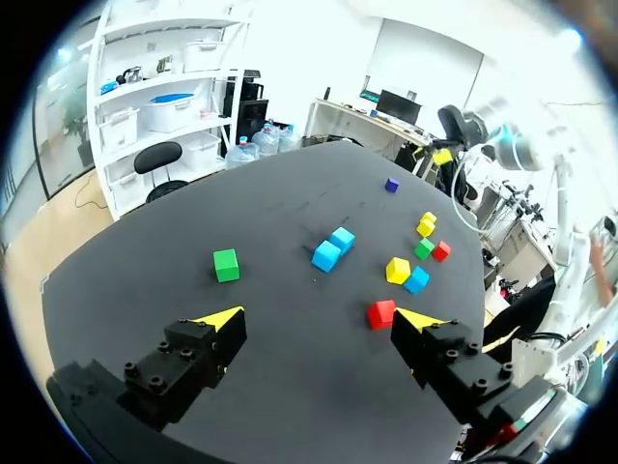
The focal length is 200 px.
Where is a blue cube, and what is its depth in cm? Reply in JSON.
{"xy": [326, 253], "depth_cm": 29.2}
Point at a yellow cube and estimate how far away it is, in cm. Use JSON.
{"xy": [398, 270], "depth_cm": 30.2}
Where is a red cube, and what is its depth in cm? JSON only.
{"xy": [380, 313], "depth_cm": 24.0}
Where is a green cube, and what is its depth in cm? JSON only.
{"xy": [226, 263], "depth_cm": 23.8}
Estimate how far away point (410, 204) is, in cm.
55.2
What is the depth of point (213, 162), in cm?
147.6
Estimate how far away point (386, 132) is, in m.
2.806
